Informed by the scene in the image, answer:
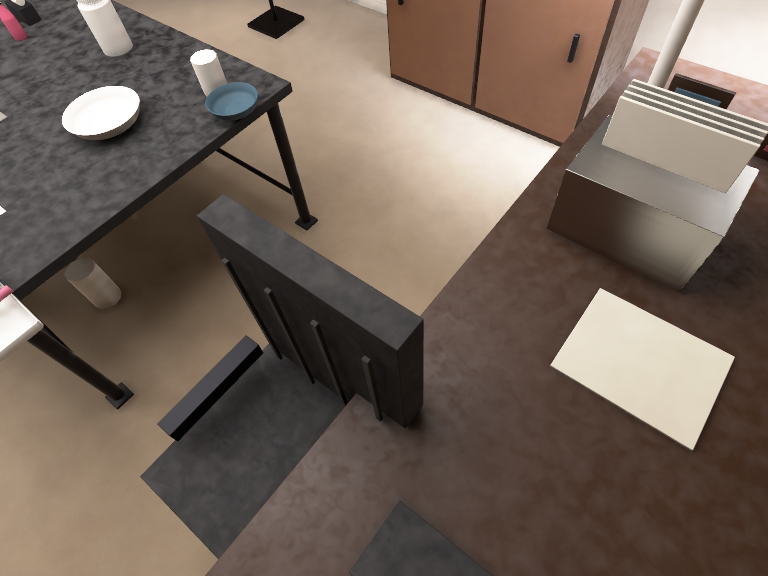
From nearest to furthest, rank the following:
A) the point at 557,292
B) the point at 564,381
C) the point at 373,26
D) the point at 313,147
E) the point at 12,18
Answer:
the point at 564,381
the point at 557,292
the point at 12,18
the point at 313,147
the point at 373,26

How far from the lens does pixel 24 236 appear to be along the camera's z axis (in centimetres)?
147.2

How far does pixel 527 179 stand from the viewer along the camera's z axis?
2468mm

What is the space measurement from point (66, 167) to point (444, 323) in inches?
53.14

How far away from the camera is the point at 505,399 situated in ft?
3.627

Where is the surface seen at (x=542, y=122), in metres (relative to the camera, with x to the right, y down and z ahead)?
(0.803, -0.838, 2.510)

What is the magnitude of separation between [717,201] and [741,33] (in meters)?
1.878

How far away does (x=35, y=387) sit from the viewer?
2.021m

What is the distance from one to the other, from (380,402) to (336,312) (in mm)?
325

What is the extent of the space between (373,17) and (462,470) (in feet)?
10.632

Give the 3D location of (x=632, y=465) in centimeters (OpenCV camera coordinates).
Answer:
(50.8, 36.3, 101.3)

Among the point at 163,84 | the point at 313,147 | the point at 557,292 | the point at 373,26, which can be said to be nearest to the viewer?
the point at 557,292

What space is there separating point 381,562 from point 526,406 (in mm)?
439

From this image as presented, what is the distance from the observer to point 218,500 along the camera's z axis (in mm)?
1201

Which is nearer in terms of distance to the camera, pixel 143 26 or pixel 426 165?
pixel 143 26

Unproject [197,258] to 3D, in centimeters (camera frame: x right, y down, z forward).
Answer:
(-87.8, -13.9, 233.2)

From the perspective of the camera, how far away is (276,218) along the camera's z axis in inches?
95.93

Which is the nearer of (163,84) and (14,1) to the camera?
(163,84)

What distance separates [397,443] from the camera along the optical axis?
3.505 ft

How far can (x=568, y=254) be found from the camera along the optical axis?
1.308 m

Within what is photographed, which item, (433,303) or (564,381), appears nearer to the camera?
(564,381)

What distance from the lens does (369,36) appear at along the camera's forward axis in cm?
325.3

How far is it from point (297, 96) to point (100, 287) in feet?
5.178
